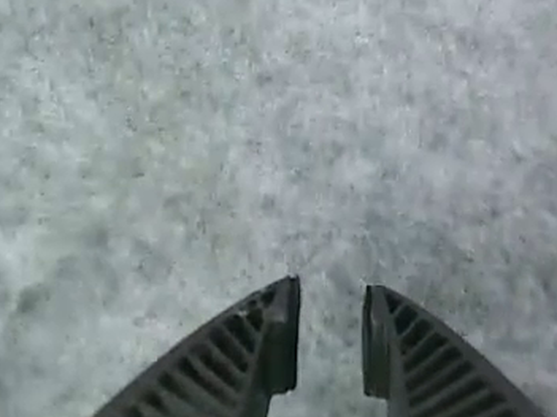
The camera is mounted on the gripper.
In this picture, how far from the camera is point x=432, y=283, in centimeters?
about 14.8 cm
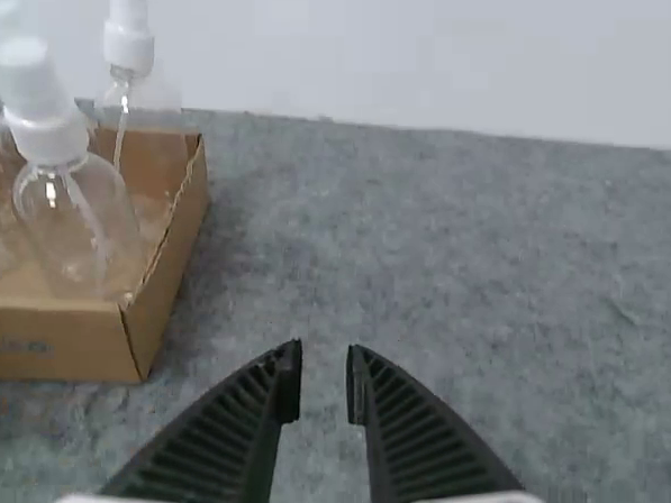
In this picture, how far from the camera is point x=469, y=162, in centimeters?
about 42.6 cm
